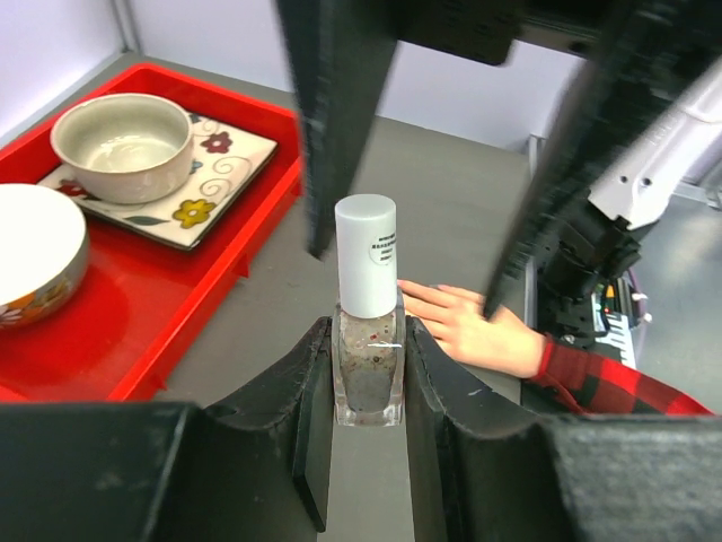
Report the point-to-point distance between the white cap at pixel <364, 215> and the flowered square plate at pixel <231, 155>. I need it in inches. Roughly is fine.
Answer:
21 inches.
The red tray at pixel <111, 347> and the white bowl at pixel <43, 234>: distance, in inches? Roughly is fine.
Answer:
5 inches.
